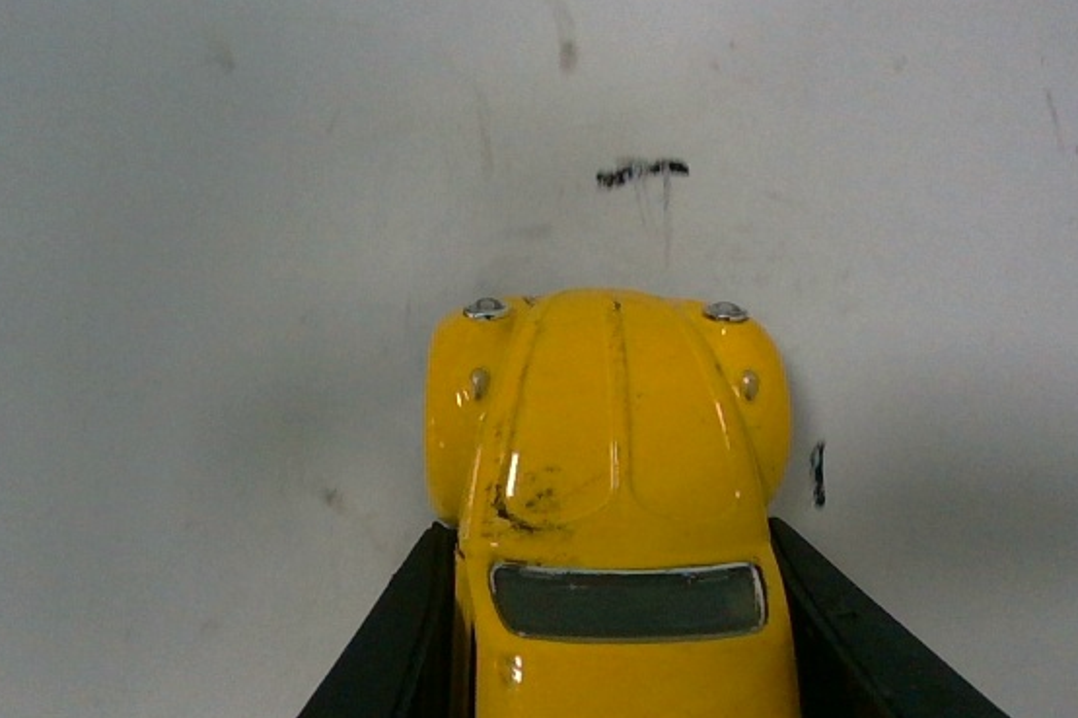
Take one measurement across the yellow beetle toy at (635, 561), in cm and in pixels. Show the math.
Actual size ≈ 3.5 cm
Endpoints: (456, 568), (775, 556)
Size in pixels = √((775 - 456)² + (568 - 556)²) = 319 px
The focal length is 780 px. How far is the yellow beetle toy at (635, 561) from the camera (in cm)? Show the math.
Depth = focal length · actual size / size in pixels = 780 · 3.5 / 319 = 8.6 cm
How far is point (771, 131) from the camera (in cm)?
12.3
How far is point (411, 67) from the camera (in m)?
0.12
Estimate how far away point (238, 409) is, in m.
0.11
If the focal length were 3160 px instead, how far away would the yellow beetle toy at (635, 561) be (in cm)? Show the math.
Depth = focal length · actual size / size in pixels = 3160 · 3.5 / 319 = 34.7 cm
